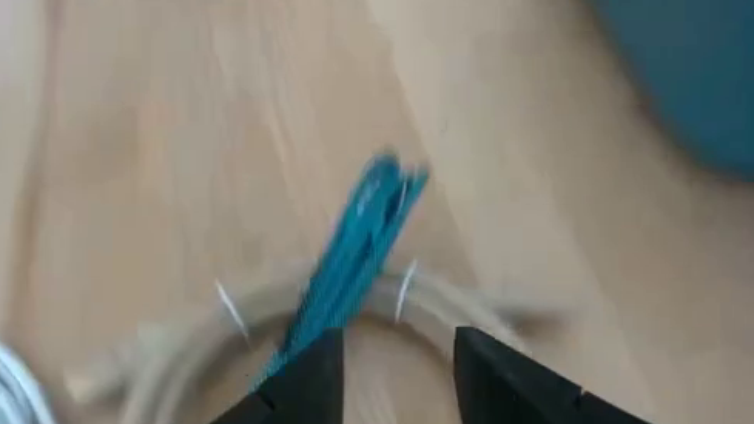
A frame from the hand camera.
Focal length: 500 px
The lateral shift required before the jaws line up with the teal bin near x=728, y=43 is 13.2 cm right.
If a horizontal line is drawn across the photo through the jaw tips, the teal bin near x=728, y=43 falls above it.
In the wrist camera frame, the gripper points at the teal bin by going up.
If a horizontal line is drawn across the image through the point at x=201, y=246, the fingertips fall below it.
